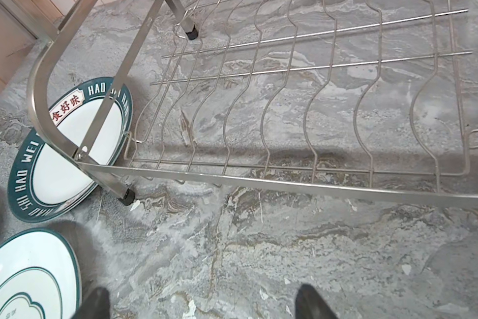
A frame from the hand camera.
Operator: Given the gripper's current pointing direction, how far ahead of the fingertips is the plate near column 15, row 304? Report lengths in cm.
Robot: 16.1
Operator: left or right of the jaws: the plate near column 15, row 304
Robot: left
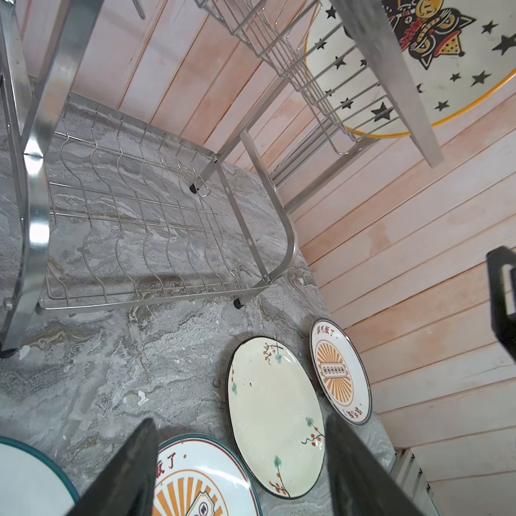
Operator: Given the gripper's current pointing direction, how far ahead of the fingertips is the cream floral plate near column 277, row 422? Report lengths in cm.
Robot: 21.1
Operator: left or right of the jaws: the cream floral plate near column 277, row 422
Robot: right
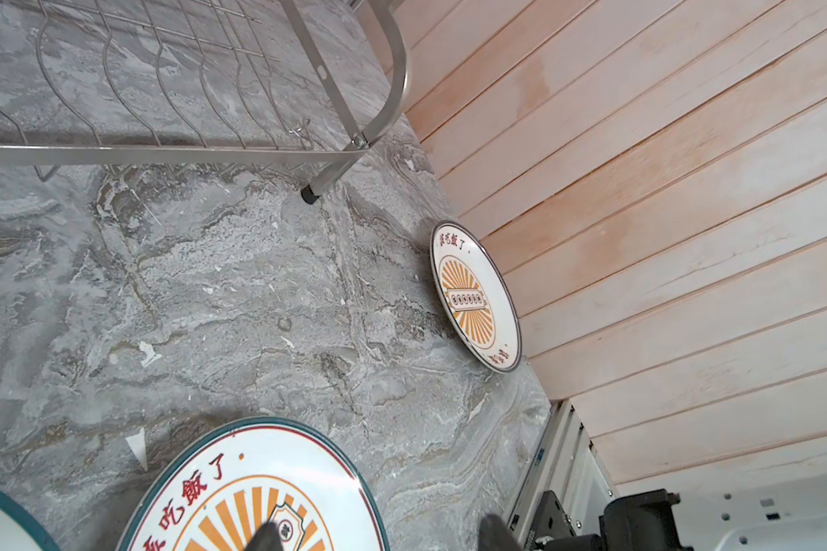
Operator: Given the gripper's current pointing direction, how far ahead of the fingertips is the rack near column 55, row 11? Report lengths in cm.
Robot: 28.0
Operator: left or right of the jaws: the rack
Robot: left
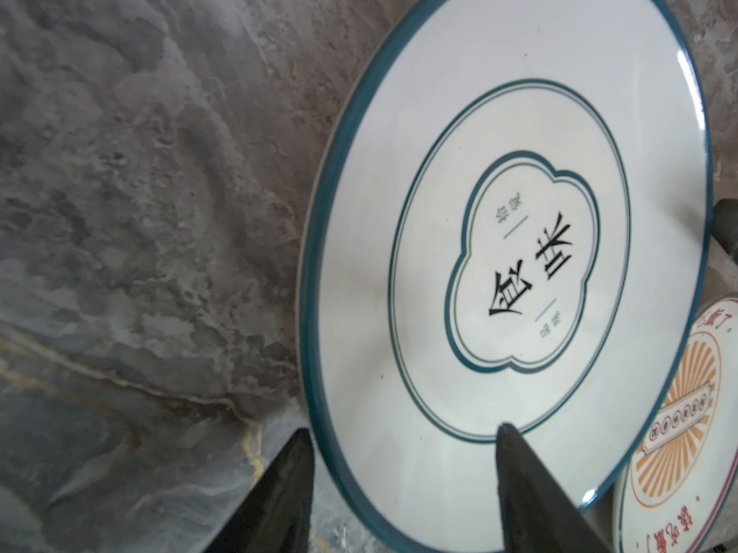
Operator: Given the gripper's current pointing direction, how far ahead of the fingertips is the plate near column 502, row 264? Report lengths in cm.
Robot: 5.1
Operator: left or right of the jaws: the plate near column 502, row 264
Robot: right
